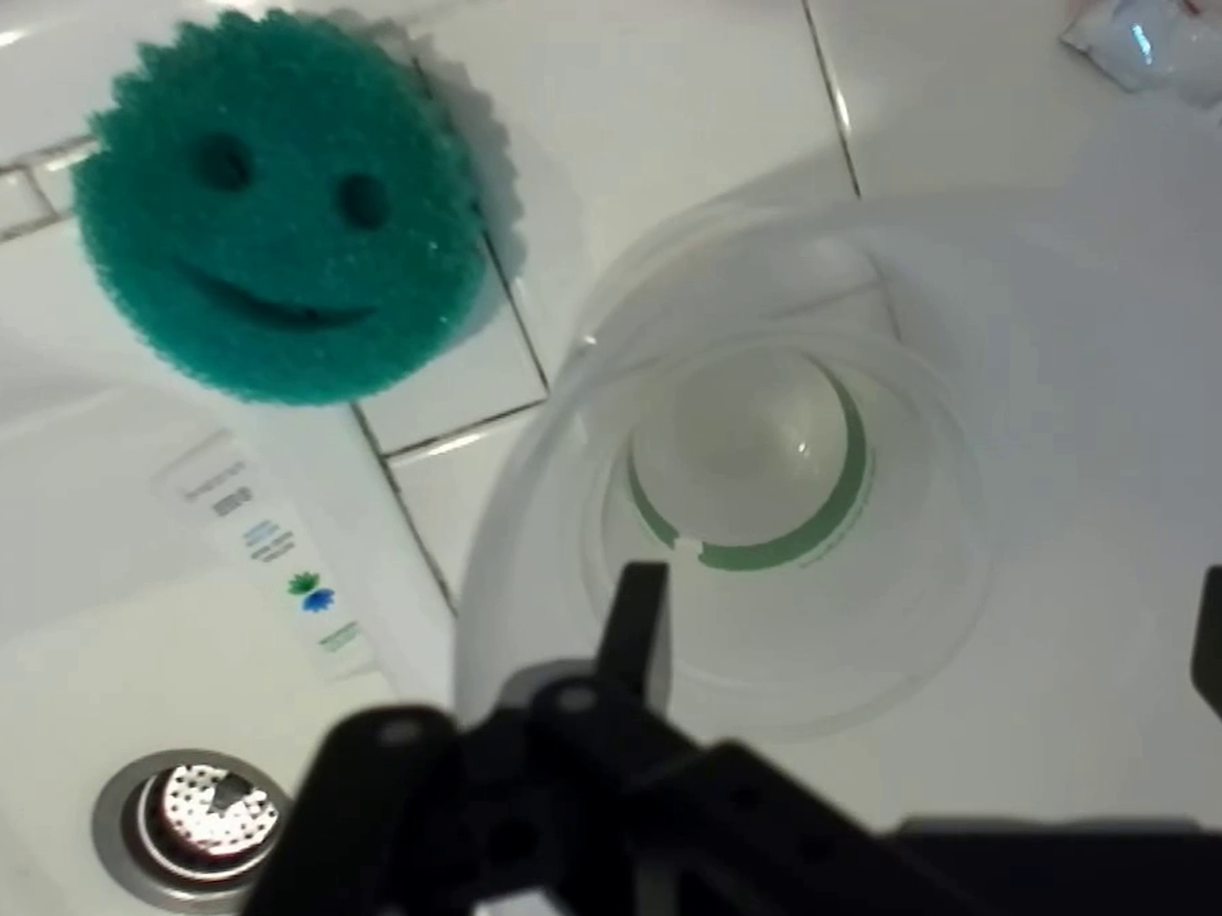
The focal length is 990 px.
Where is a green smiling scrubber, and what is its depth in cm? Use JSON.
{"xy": [278, 214], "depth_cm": 25.1}
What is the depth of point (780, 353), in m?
0.310
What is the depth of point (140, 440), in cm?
47.2
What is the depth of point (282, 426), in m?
0.304
